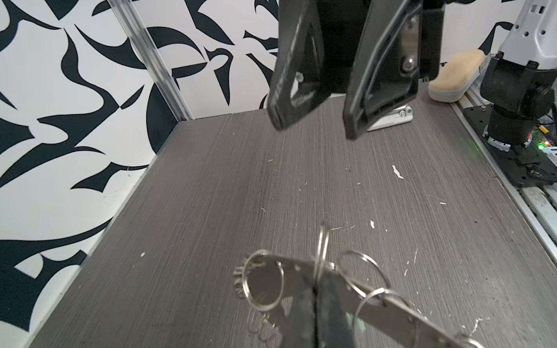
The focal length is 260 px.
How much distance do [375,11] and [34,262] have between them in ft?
1.982

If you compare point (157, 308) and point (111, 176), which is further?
point (111, 176)

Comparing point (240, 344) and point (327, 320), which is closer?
point (327, 320)

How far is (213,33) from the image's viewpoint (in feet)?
2.216

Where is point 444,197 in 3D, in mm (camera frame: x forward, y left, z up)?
(393, -264, -35)

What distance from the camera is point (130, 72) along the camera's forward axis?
69.0cm

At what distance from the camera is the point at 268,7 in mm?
610

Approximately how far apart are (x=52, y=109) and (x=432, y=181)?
0.684 metres

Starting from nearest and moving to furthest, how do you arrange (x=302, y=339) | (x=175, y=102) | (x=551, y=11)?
(x=302, y=339) → (x=551, y=11) → (x=175, y=102)

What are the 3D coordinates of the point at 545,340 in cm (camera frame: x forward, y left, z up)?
(25.8, -27.6, -16.1)

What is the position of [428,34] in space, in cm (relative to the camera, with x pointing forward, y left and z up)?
(13.6, -8.8, 7.6)

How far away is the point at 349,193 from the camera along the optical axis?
45.5 centimetres

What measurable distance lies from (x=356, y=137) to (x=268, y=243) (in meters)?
0.342

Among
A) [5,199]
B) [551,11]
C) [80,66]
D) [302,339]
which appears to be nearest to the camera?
[302,339]

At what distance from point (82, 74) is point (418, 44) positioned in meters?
0.664

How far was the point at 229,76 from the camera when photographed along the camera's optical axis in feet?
2.466

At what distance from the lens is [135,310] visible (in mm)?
435

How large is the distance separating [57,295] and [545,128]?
886mm

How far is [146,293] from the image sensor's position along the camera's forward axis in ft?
1.469

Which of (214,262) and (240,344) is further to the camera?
(214,262)

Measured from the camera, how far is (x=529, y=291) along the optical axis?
11.30 inches

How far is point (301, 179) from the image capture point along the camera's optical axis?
20.01 inches

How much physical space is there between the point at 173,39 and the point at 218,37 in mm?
121
